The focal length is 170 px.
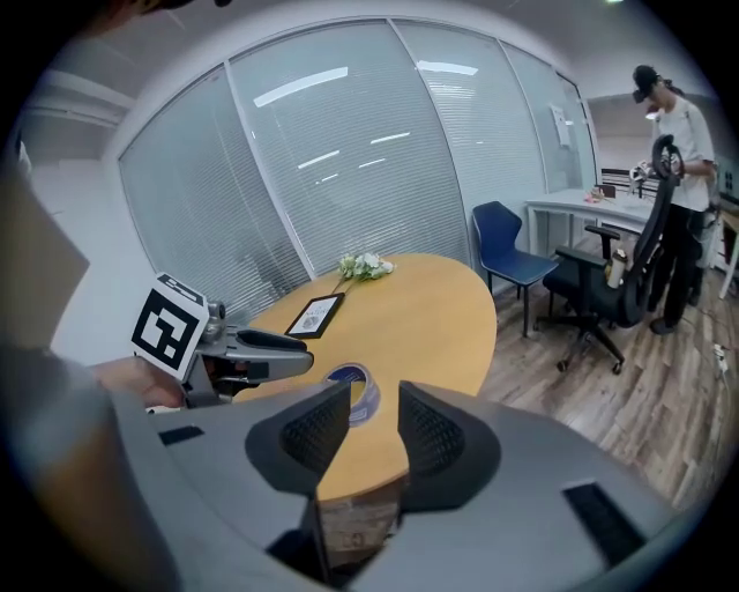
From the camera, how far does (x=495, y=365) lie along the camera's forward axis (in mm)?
895

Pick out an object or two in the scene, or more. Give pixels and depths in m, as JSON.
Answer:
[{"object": "tape", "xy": [357, 387], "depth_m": 0.280}]

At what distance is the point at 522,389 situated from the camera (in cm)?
70.8

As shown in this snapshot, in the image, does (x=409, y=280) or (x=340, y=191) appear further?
(x=340, y=191)

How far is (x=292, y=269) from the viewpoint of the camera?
100.1cm

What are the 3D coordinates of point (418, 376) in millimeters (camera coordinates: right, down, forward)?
(74, 132, 263)

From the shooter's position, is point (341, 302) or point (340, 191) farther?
point (340, 191)

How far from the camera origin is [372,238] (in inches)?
39.98

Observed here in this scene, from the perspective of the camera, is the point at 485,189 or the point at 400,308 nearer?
the point at 400,308

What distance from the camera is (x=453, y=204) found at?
39.71 inches

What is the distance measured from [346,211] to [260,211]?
0.50m

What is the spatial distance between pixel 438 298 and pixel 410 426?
1.221 feet

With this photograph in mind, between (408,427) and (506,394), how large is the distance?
3.446 ft

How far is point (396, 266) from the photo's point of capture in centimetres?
72.5

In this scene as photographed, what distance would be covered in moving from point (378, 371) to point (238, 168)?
1.21 m

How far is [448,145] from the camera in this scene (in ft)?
2.77

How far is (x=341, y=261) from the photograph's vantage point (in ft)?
2.67

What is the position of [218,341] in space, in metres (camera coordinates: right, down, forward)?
(-0.152, 0.046, 0.136)
